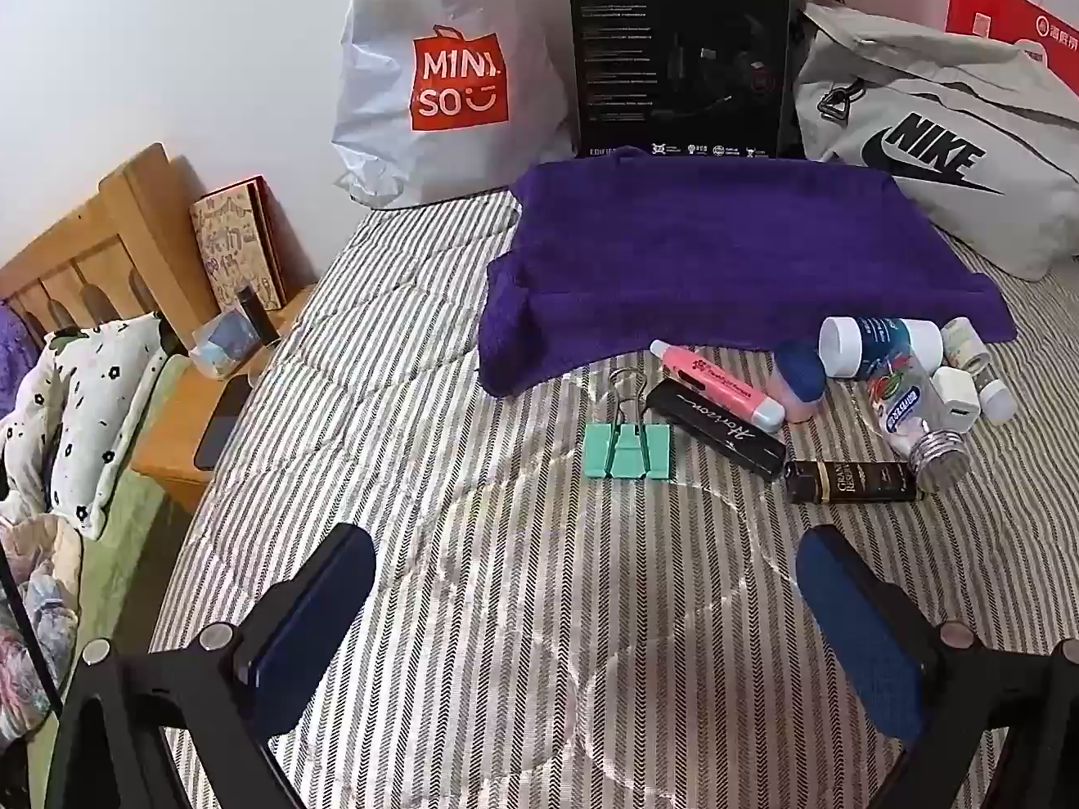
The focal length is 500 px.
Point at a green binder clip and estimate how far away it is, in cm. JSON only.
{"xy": [614, 450], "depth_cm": 24.7}
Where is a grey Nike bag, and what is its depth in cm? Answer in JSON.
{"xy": [977, 132], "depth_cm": 30.6}
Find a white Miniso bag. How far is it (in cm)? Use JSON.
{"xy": [451, 95], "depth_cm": 36.4}
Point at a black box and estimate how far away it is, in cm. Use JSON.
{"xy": [682, 36], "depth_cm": 38.6}
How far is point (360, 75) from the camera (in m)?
0.364
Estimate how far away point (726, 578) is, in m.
0.203
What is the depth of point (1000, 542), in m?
0.187
